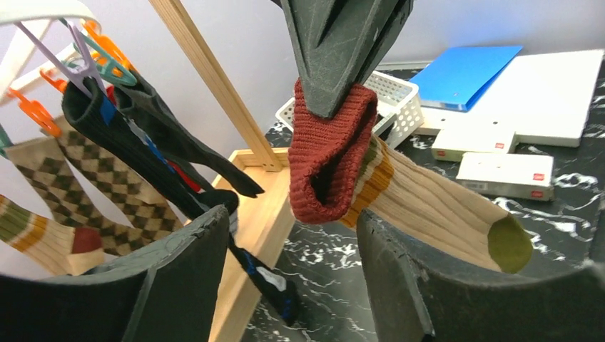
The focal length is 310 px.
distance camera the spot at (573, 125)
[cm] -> around 45.1 cm
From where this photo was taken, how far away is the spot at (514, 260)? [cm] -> around 21.4 cm
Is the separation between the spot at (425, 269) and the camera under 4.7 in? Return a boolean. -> true
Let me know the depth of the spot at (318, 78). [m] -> around 0.140 m
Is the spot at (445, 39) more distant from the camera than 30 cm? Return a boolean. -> true
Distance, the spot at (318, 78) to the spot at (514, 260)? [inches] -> around 7.6 in
